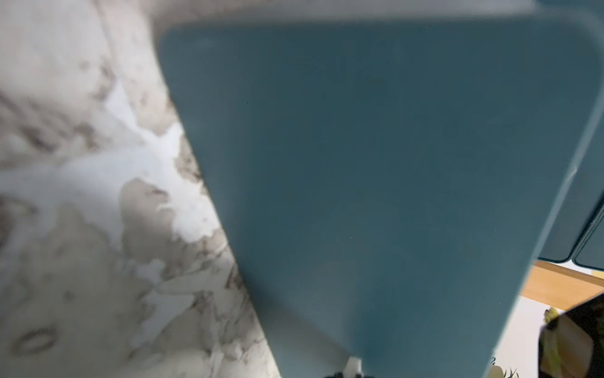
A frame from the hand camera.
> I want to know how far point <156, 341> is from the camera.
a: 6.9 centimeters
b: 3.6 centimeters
a
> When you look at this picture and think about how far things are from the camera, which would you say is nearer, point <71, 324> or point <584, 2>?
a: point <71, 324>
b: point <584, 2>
a
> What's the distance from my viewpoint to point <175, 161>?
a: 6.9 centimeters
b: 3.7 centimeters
a
